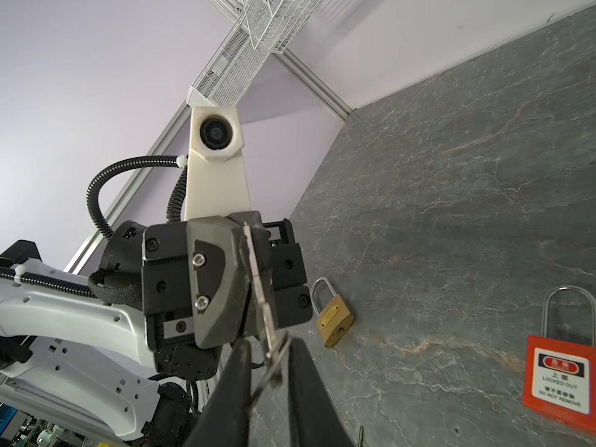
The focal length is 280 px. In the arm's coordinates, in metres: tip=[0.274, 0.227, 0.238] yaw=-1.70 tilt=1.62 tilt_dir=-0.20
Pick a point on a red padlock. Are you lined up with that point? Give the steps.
Red padlock: pixel (569, 372)
Going straight down, the gripper lands: below the image
Offset right in the image ≈ 0.052 m
Offset up in the image ≈ 0.057 m
Image right, in the arm's axes = (cos(yaw), sin(yaw)) = (cos(-1.70), sin(-1.70)) = (-0.129, -0.992)
Image up, in the arm's axes = (-sin(yaw), cos(yaw)) = (0.992, -0.129)
Move = offset right × image right + offset up × image up = 0.052 × (-0.129, -0.992) + 0.057 × (0.992, -0.129) = (0.050, -0.059) m
New position = tip + move = (0.274, 0.227) + (0.050, -0.059) = (0.324, 0.168) m
Distance to move = √(0.050² + (-0.059)²) = 0.077 m
Lined up (within 0.02 m)? 0.077 ≥ 0.02, so no
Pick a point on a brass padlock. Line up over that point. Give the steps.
Brass padlock: pixel (334, 315)
Going straight down, the gripper lands: below the image
Offset right in the image ≈ -0.109 m
Offset up in the image ≈ 0.235 m
Image right, in the arm's axes = (cos(yaw), sin(yaw)) = (cos(-1.70), sin(-1.70)) = (-0.129, -0.992)
Image up, in the arm's axes = (-sin(yaw), cos(yaw)) = (0.992, -0.129)
Move = offset right × image right + offset up × image up = -0.109 × (-0.129, -0.992) + 0.235 × (0.992, -0.129) = (0.247, 0.078) m
New position = tip + move = (0.274, 0.227) + (0.247, 0.078) = (0.521, 0.305) m
Distance to move = √(0.247² + 0.078²) = 0.259 m
Lined up to begin with (within 0.02 m)? 0.259 ≥ 0.02, so no
